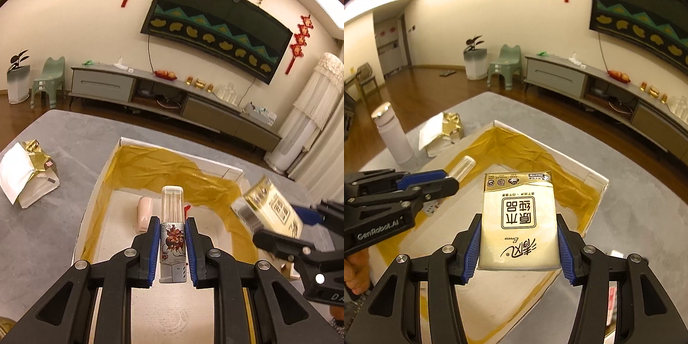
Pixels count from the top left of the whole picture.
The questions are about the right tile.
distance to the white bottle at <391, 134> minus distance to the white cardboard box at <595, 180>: 4 inches
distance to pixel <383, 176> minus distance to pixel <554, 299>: -3 inches
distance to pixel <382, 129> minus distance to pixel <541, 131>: -7 inches
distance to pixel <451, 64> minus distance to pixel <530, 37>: 45 inches
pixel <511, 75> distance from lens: 64 inches
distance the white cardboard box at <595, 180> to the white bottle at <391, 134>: 18 inches
